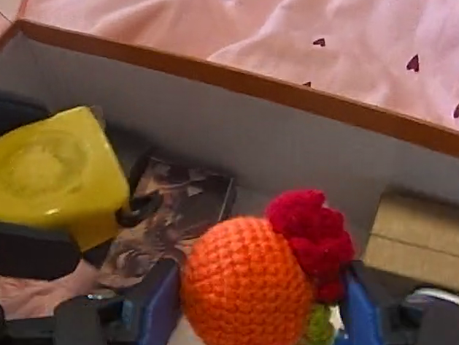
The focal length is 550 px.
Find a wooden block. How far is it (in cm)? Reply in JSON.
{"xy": [425, 224], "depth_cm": 26.6}
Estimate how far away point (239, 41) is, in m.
0.425
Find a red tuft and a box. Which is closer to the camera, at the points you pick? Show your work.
Red tuft: pixel (320, 243), depth: about 13.5 cm
Box: pixel (276, 134), depth: about 29.0 cm
Compare the depths: 13.5 < 29.0
Closer: red tuft
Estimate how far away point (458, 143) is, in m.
0.234
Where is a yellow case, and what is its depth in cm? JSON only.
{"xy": [52, 174], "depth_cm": 16.2}
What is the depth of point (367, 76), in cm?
40.3
